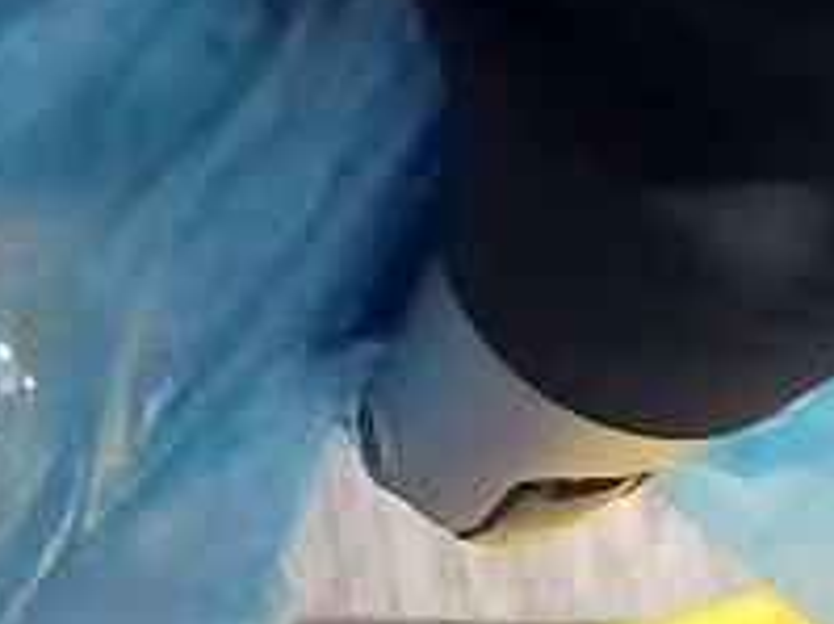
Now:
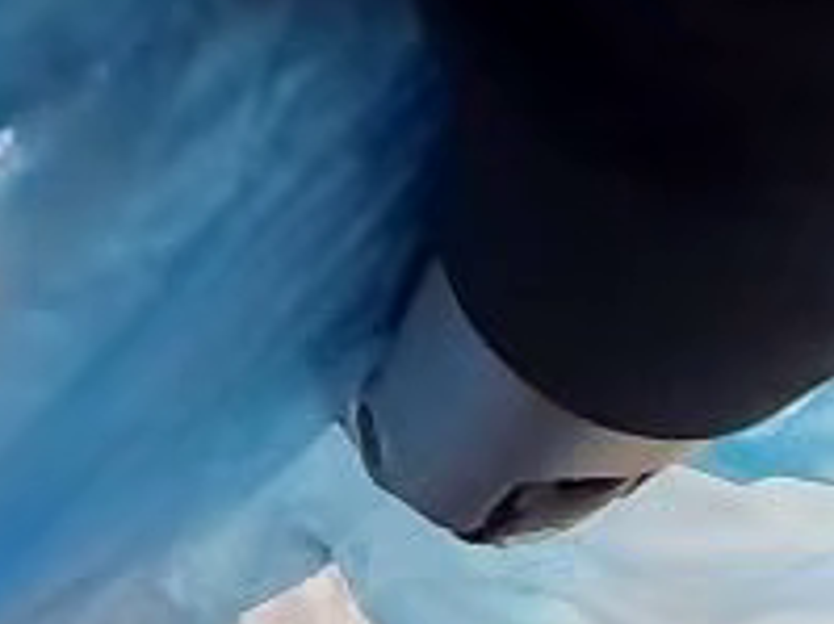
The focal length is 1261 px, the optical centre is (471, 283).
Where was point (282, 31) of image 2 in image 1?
moved
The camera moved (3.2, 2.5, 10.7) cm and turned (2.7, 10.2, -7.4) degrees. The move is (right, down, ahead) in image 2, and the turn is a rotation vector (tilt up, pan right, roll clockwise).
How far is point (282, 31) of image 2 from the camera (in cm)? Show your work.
Same point in image 1: it moved, so can't triangulate
Depth by eye: about 9.6 cm
